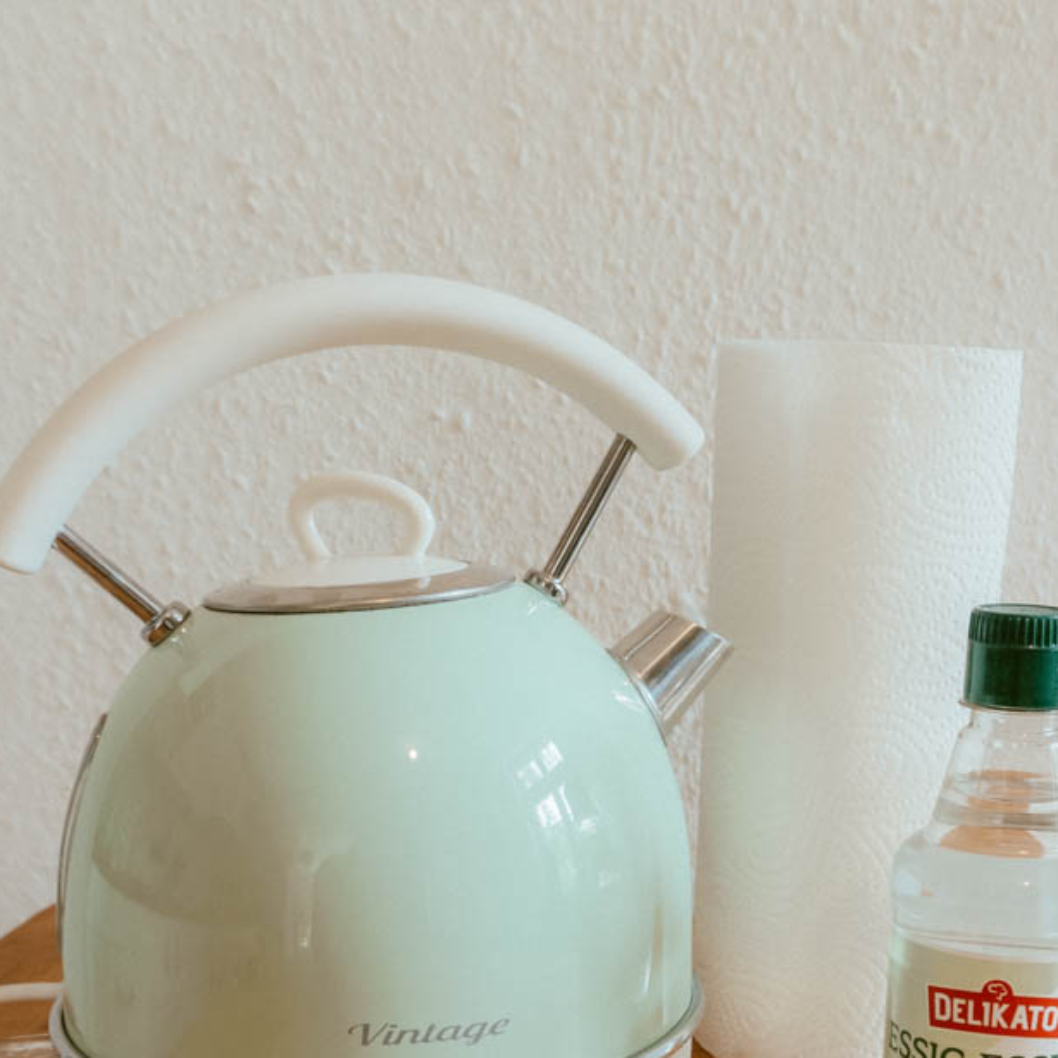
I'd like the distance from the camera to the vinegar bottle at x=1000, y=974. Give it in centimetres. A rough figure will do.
62 centimetres
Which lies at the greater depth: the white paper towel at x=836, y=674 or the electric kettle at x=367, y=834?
the white paper towel
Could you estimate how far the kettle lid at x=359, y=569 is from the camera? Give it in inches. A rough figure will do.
26 inches
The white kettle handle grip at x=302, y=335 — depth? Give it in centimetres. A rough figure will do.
64 centimetres
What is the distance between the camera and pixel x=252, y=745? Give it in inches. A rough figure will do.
24 inches
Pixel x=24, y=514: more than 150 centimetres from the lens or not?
no
